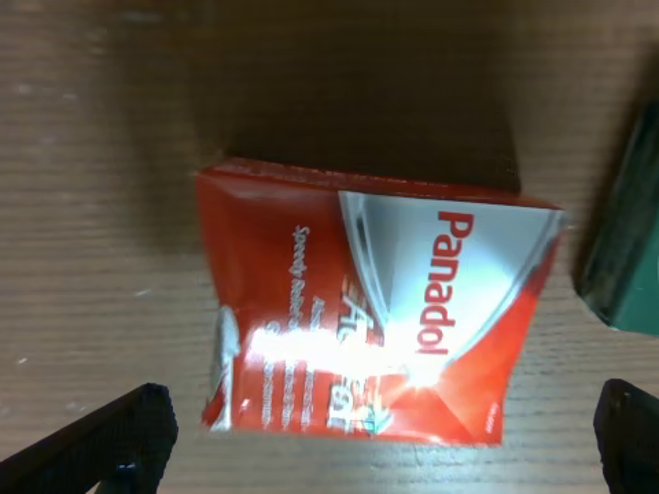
<question>Give an estimate of the distance between point column 461, row 313 and point column 346, row 118. (in cm) Return JSON.</question>
<answer>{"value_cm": 6.1}</answer>
<question>what is distance of point column 461, row 313 to the camera
(in cm) Return JSON.</question>
<answer>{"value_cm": 10.7}</answer>
<question>Which is the far one, point column 346, row 118 or point column 198, row 413? Return JSON.</question>
<answer>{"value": "point column 198, row 413"}</answer>
<question>depth of point column 391, row 118
(in cm) Return JSON.</question>
<answer>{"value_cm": 12.3}</answer>
<question>What's the depth to point column 617, row 154? (in cm) Return JSON.</question>
<answer>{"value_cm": 12.4}</answer>
<question>Identify the one closer to the camera: point column 148, row 319 or point column 109, row 89. Return JSON.</question>
<answer>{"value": "point column 109, row 89"}</answer>
